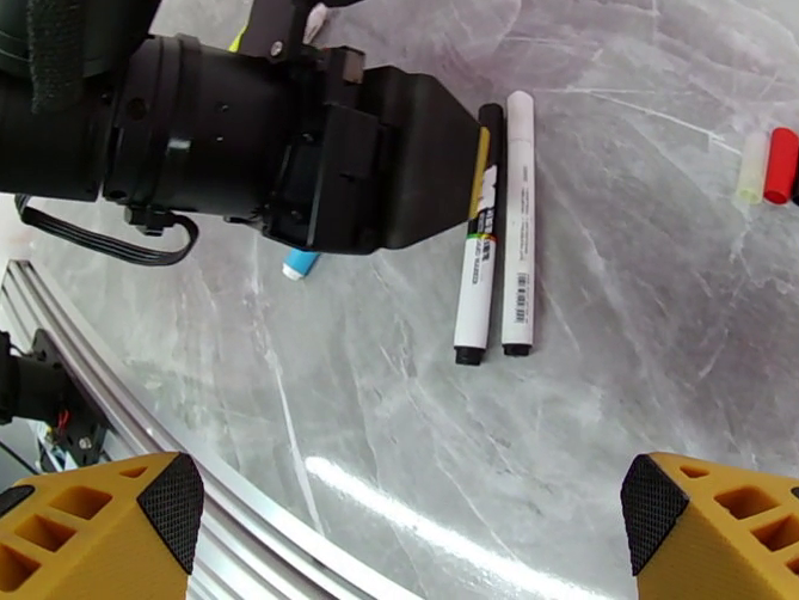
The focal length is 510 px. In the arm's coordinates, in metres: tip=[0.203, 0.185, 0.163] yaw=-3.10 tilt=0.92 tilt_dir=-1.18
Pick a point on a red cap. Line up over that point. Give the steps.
Red cap: at (782, 154)
Where the gripper would land: (548, 445)
Offset right in the image ≈ 0.144 m
Offset up in the image ≈ 0.125 m
Image right, in the arm's axes = (cos(yaw), sin(yaw)) = (cos(-3.10), sin(-3.10)) = (-0.999, -0.042)
Image up, in the arm's axes = (-sin(yaw), cos(yaw)) = (0.042, -0.999)
Move = offset right · image right + offset up · image up = 0.144 · (-0.999, -0.042) + 0.125 · (0.042, -0.999) = (-0.139, -0.131) m
Target = tip + move = (0.203, 0.185) + (-0.139, -0.131) = (0.064, 0.054) m
Length of the move = √((-0.139)² + (-0.131)²) = 0.191 m
Lined up already (within 0.02 m)? 0.191 ≥ 0.02, so no
